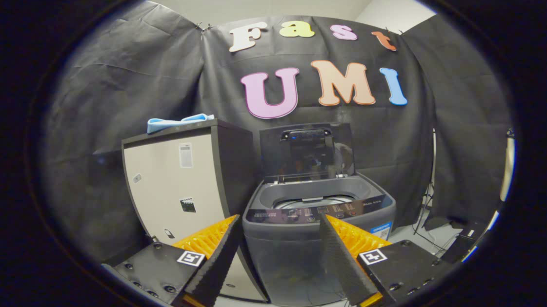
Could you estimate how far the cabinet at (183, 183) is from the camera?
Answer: 31.0 cm, roughly.
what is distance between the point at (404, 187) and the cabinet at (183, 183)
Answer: I get 105.7 cm.
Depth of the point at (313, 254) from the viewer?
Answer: It's 26.9 cm away.
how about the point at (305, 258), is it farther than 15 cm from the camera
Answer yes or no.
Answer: yes
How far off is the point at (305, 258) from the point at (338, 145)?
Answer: They're about 43.5 cm apart.
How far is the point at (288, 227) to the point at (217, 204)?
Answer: ~15.1 cm
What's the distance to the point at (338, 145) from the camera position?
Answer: I'd estimate 54.2 cm.
